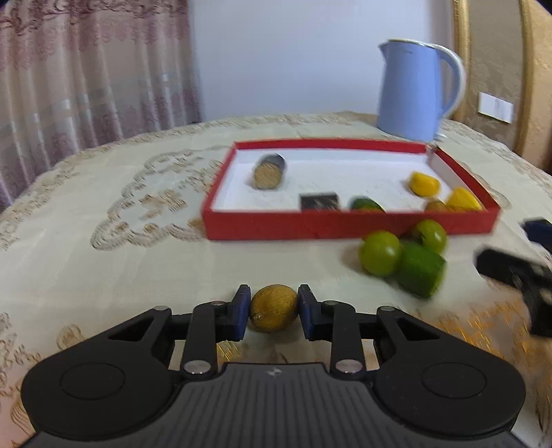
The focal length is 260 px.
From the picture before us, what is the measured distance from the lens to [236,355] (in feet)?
0.463

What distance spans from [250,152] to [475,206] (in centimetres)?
30.2

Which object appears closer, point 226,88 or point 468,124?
point 468,124

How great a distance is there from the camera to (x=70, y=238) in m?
0.247

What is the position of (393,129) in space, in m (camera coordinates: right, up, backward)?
(0.265, 0.222, -0.498)

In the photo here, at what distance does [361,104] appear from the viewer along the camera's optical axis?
1026 millimetres

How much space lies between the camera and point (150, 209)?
11.21 inches

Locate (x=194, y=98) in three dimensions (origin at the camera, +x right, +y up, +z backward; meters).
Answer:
(-0.427, 0.701, -1.217)

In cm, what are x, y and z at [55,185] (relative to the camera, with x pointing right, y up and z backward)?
(-46.7, 9.3, -39.8)

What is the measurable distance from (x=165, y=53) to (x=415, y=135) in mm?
1155

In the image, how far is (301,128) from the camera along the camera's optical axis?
0.524 meters

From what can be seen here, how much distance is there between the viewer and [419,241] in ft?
0.621

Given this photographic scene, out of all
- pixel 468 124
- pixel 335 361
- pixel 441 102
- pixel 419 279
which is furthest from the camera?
pixel 468 124

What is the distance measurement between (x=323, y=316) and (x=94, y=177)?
0.483 metres

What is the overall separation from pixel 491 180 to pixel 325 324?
44.6 cm

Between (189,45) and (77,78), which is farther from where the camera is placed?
(189,45)

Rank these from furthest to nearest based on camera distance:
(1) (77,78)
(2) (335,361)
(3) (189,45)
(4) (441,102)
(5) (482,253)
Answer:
1. (3) (189,45)
2. (1) (77,78)
3. (4) (441,102)
4. (5) (482,253)
5. (2) (335,361)

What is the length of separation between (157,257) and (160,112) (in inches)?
44.57

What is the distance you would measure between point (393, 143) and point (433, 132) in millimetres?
239

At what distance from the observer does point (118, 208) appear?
29.4 cm

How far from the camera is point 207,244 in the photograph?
228 mm

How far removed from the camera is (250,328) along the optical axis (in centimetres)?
15.6

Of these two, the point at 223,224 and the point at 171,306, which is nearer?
the point at 171,306
